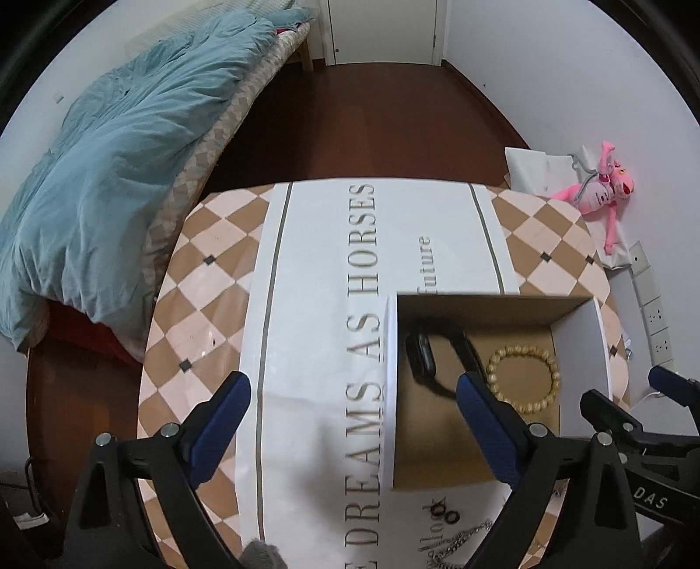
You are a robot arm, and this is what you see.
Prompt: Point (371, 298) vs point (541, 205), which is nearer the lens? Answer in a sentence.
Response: For point (371, 298) versus point (541, 205), closer to the camera is point (371, 298).

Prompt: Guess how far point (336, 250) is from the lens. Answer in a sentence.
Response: From where the picture was taken, point (336, 250) is about 10.4 inches away.

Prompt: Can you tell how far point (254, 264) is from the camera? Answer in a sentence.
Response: The z-distance from the camera to point (254, 264) is 10.4 inches.

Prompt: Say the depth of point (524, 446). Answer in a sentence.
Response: The z-distance from the camera to point (524, 446) is 2.4 inches.

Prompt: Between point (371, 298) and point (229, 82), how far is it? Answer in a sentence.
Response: The 3D distance between point (229, 82) and point (371, 298) comes to 23.5 inches.

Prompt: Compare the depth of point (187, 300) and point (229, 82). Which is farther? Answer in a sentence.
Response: Of the two, point (187, 300) and point (229, 82), the farther is point (229, 82).

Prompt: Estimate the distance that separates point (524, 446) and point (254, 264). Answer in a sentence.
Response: The distance separating point (524, 446) and point (254, 264) is roughly 10.5 inches.

